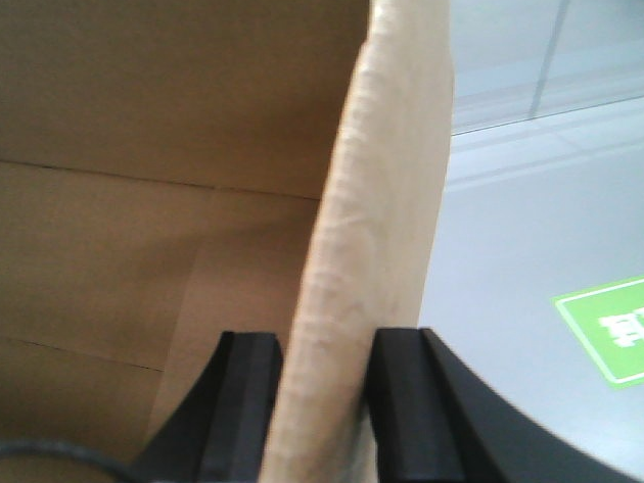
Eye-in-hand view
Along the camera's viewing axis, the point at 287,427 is 0.082 m out.
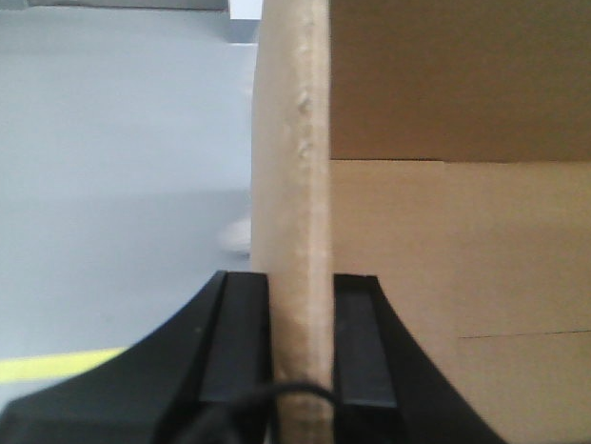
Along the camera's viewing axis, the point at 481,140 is 0.321 m out.
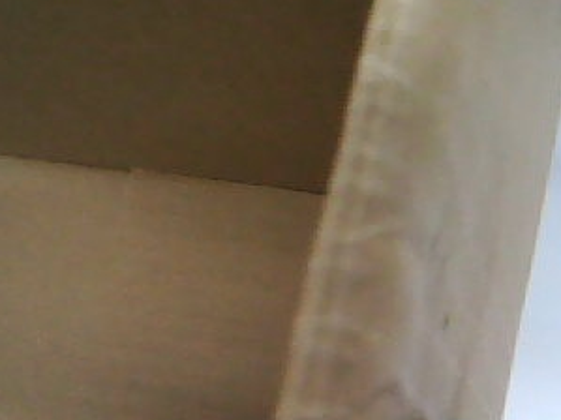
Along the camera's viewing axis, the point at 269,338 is 0.365 m out.
